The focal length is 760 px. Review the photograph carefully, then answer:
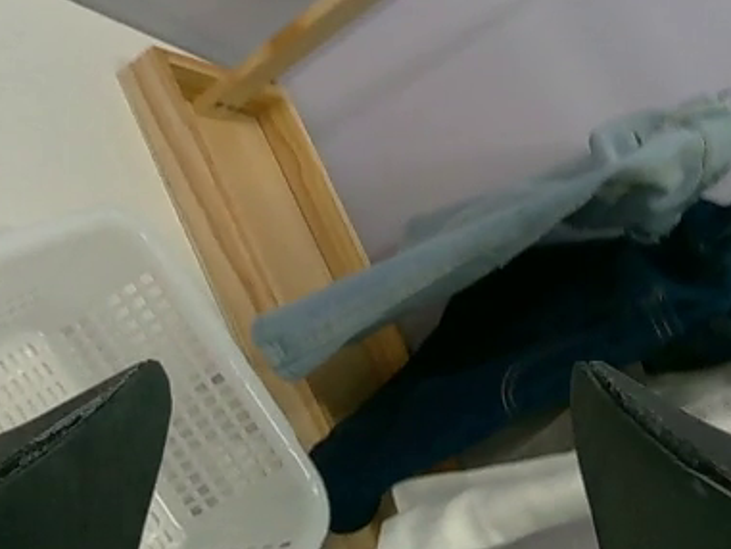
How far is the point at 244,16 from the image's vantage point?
3.084 ft

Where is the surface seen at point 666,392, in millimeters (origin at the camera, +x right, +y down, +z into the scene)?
(215, 84, 527)

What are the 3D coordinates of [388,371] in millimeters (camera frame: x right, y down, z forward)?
(27, 113, 882)

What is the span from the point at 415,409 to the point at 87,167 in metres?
0.339

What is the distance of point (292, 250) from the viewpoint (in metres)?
0.862

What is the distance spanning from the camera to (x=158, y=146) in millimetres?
733

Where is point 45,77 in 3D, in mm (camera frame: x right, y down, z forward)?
(-270, -166, 650)

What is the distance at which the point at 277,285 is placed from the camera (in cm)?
80.2

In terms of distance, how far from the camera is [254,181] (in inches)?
33.86

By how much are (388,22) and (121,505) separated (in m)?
0.992

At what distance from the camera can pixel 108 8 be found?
804mm

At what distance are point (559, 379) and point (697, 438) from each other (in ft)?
1.431

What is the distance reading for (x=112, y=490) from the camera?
0.120 m

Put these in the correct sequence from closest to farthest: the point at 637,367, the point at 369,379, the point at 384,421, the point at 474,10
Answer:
1. the point at 637,367
2. the point at 384,421
3. the point at 369,379
4. the point at 474,10

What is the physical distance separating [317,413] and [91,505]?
22.45 inches

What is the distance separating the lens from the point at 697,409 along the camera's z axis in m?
0.500

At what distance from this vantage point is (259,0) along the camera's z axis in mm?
923

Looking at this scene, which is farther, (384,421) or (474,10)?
(474,10)

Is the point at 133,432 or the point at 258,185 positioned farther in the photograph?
the point at 258,185

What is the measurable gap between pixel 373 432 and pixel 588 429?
49.3 centimetres

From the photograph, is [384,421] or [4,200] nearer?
[4,200]

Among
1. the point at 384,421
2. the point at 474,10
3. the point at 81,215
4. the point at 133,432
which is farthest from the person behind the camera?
the point at 474,10

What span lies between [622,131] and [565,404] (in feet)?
0.672
